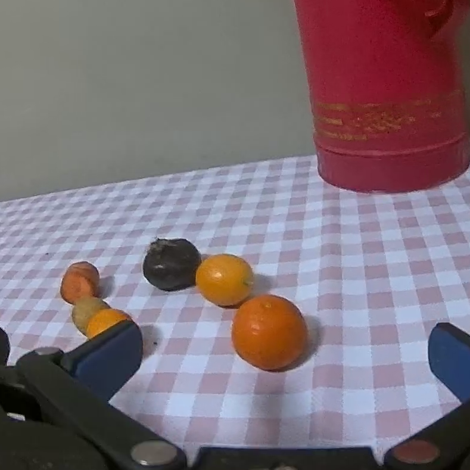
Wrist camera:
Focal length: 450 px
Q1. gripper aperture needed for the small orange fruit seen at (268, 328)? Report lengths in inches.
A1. 1.5 inches

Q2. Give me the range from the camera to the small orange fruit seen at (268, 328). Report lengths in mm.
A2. 208 millimetres

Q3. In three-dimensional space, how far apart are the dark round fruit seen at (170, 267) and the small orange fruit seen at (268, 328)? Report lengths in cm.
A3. 11.1 centimetres

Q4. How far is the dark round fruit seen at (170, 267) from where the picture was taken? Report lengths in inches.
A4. 11.5 inches

